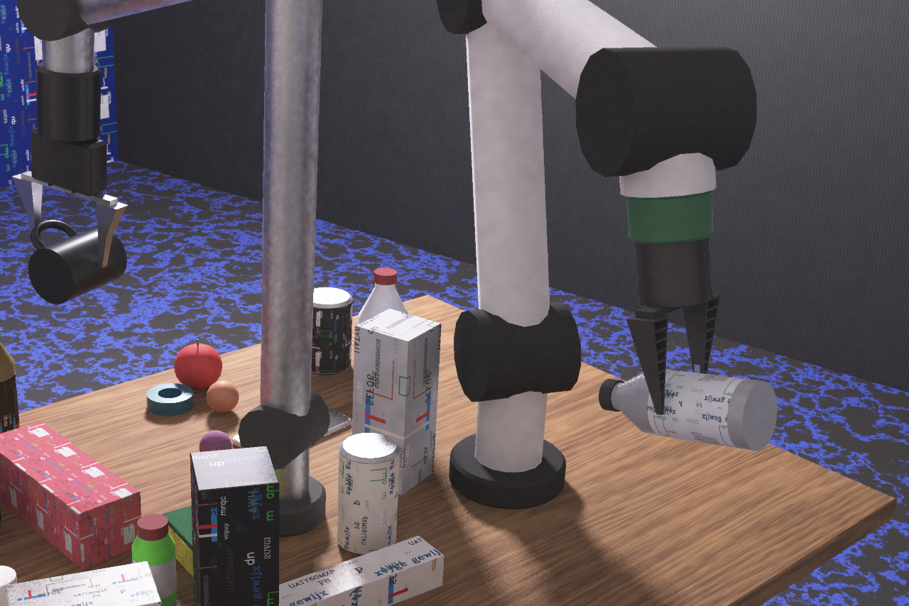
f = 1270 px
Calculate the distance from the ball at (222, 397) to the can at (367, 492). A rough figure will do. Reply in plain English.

Roughly 0.4 m.

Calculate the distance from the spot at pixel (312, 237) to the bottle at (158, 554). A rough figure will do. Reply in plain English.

Roughly 0.4 m.

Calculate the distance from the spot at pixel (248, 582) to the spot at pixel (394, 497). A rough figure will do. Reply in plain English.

Roughly 0.3 m.

